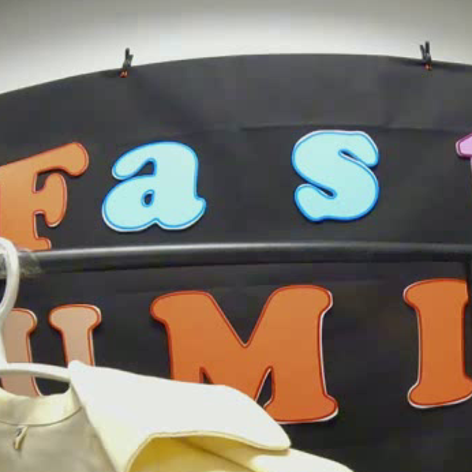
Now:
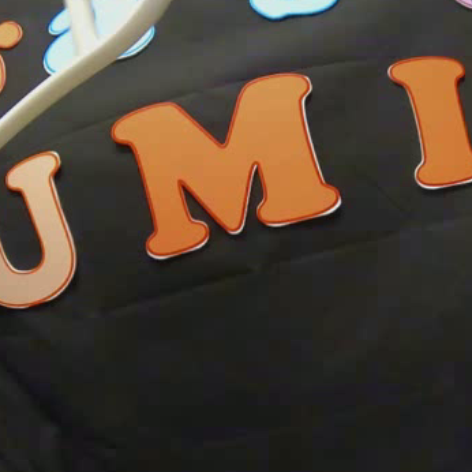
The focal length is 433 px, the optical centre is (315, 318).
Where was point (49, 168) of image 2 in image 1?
[90, 321]
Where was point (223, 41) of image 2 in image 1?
[263, 235]
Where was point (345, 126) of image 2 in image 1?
[355, 343]
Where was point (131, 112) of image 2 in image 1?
[171, 293]
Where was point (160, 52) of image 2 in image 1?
[206, 234]
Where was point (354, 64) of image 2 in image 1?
[374, 283]
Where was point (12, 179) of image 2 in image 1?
[55, 318]
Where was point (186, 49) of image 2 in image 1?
[229, 237]
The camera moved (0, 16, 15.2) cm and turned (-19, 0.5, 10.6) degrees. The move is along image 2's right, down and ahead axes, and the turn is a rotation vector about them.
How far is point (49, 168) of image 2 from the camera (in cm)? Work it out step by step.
In image 1: (90, 321)
Lens distortion: too large to triangulate
Estimated depth ≈ 71.5 cm
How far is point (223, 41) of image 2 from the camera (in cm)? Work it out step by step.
In image 1: (263, 235)
Lens distortion: too large to triangulate
Estimated depth ≈ 70.8 cm
